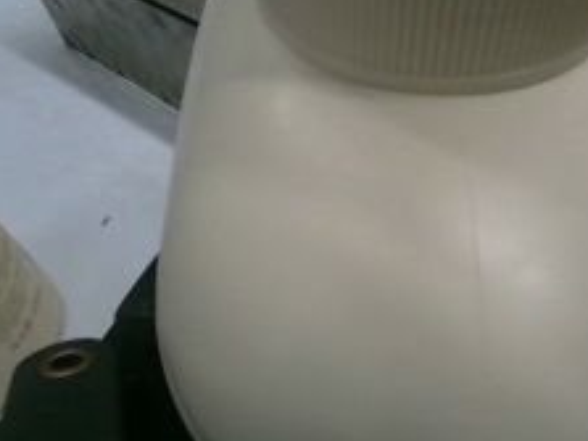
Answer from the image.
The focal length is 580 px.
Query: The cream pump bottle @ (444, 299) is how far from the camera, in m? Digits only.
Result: 0.06
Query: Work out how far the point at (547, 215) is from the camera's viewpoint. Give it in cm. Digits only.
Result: 6
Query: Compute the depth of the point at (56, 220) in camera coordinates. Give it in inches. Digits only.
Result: 12
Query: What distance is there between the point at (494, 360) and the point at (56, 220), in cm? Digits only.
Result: 27
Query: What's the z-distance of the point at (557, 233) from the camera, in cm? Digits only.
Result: 6
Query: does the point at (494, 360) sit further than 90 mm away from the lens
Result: no
